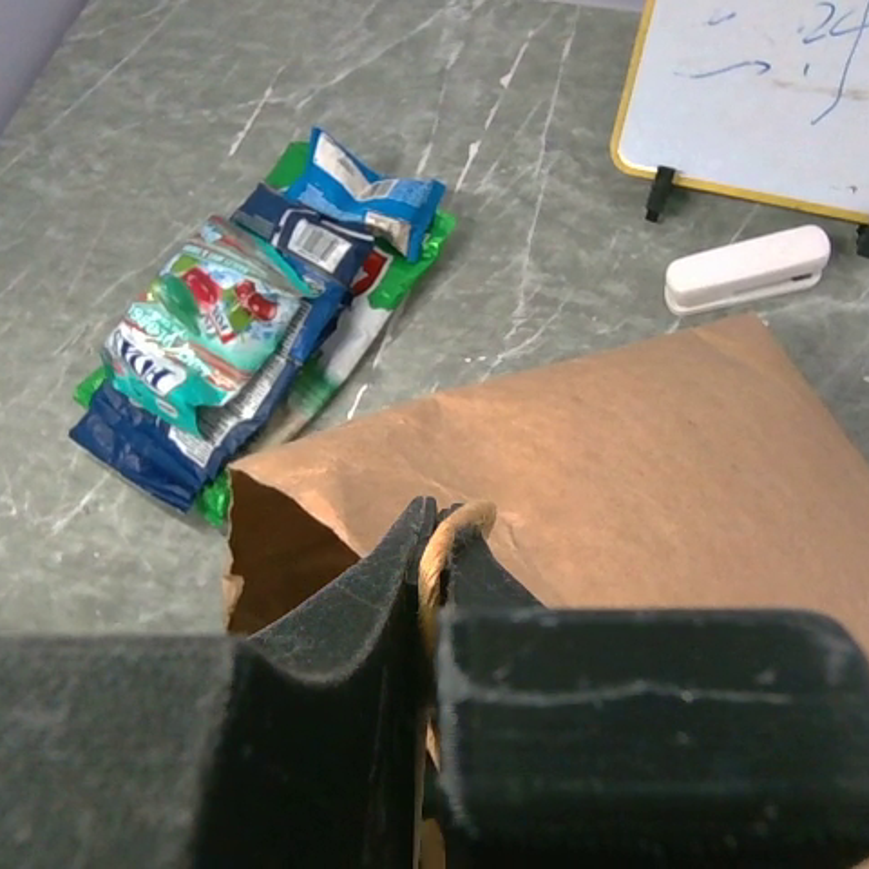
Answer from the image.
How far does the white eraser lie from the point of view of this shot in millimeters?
Its depth is about 463 mm.

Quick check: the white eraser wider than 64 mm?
no

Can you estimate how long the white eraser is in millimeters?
About 106 mm, I think.

